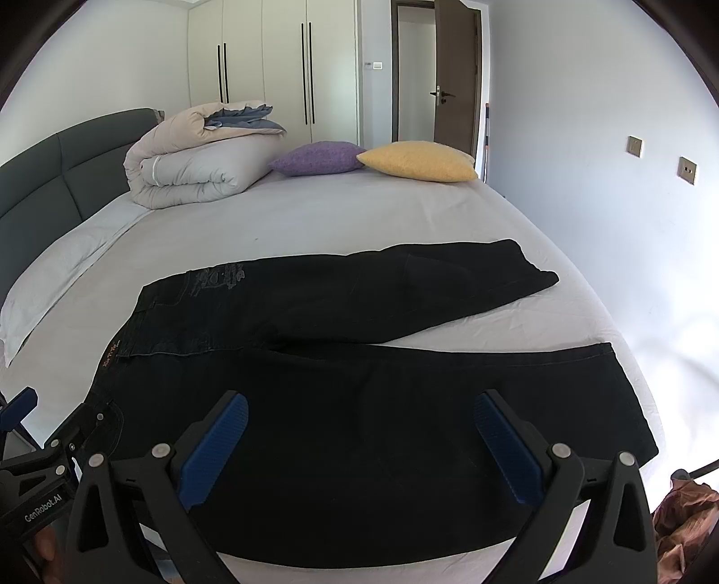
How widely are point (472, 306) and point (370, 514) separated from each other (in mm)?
293

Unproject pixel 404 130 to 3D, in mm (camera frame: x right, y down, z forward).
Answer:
(526, -2091, 2731)

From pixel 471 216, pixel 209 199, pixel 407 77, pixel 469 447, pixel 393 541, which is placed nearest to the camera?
pixel 393 541

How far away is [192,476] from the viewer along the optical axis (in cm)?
6.1

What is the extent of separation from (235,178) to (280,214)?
363mm

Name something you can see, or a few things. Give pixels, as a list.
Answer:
- open brown door (454, 77)
- bed stand white wardrobes (270, 68)

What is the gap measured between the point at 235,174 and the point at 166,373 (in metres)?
0.855

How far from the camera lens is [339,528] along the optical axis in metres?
0.163

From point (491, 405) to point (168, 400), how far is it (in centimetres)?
32.3

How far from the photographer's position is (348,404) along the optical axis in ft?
0.838

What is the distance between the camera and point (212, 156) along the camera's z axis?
823mm

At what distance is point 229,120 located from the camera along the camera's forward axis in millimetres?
856

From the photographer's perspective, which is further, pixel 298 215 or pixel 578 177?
pixel 578 177

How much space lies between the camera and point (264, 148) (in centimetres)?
104.7

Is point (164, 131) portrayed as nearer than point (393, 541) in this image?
No

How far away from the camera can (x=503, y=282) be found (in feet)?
1.311

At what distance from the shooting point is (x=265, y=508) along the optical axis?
173 millimetres

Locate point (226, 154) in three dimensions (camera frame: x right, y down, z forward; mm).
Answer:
(-512, -584, 844)
